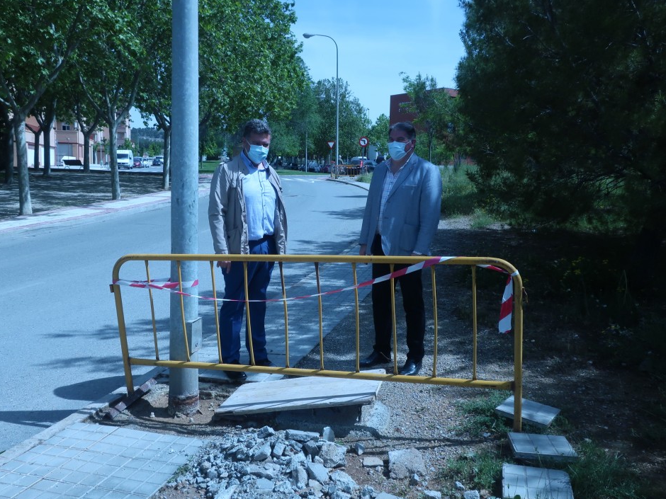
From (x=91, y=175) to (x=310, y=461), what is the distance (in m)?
41.5

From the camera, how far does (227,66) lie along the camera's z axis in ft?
91.2

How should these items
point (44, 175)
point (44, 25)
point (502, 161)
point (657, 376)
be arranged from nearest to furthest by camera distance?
point (657, 376)
point (502, 161)
point (44, 25)
point (44, 175)

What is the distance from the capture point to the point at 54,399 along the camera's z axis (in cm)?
481

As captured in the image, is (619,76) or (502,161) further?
(502,161)

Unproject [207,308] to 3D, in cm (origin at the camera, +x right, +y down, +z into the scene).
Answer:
(-148, 70, 757)

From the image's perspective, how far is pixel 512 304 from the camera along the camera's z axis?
3.99m

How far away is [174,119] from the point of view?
14.6ft

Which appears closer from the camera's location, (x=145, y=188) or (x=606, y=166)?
(x=606, y=166)

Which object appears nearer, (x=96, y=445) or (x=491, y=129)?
(x=96, y=445)

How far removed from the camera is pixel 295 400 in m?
4.21

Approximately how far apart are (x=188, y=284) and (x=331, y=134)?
239ft

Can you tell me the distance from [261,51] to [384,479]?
29.9 m

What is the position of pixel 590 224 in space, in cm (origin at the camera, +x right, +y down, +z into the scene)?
(332, -32, 826)

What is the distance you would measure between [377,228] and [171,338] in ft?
5.82

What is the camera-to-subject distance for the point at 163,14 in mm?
21612

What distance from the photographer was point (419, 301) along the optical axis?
195 inches

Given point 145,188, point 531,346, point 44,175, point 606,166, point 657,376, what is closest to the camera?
point 657,376

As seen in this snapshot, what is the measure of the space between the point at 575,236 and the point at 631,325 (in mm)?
4884

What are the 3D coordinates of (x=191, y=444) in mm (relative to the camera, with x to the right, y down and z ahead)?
(-876, 1208, 3981)

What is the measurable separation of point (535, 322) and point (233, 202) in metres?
3.46

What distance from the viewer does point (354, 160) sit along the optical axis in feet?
258

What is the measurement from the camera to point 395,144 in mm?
4988
